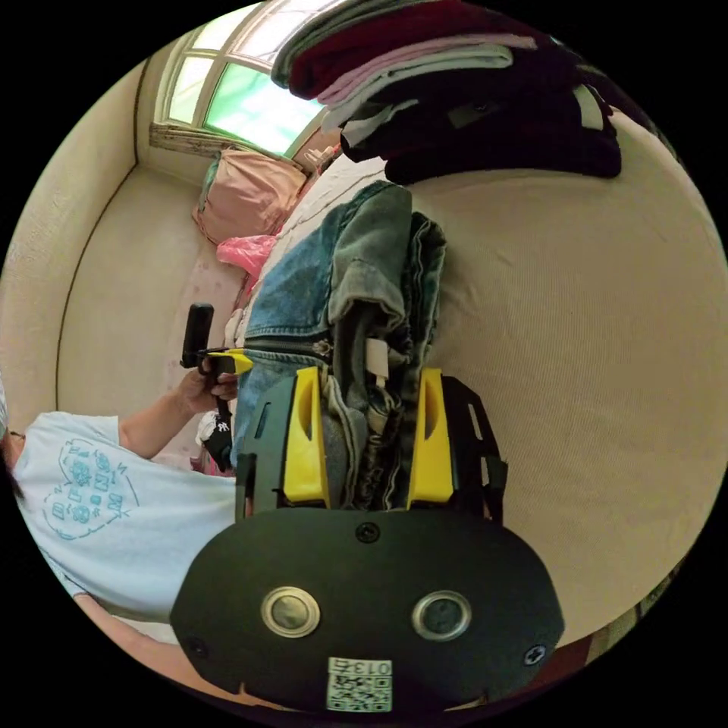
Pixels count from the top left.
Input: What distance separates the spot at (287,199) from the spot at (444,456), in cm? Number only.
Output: 196.8
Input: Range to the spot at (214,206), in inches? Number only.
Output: 50.6
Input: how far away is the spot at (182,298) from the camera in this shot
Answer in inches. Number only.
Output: 66.1
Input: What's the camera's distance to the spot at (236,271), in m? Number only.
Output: 1.989
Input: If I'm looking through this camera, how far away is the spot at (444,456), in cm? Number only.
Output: 7.0
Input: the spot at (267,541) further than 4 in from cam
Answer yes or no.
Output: No.
